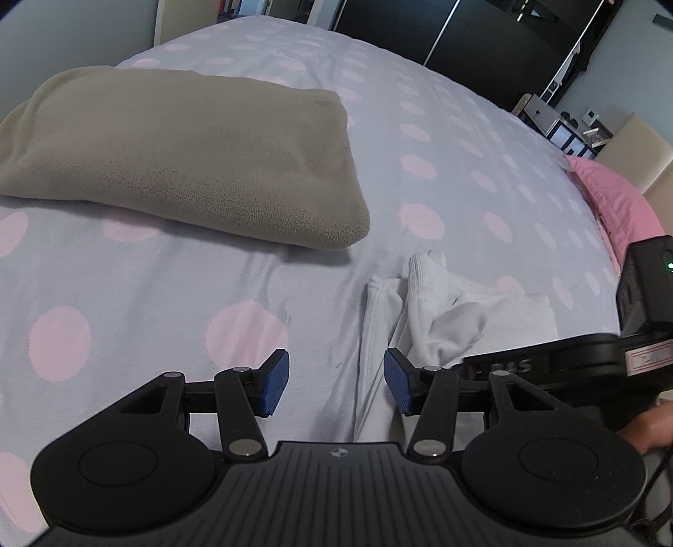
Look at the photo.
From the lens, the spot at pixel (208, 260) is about 270 mm away.
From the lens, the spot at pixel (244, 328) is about 248 mm away.
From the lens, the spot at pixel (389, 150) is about 511 mm away.
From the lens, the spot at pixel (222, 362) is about 227 mm away.
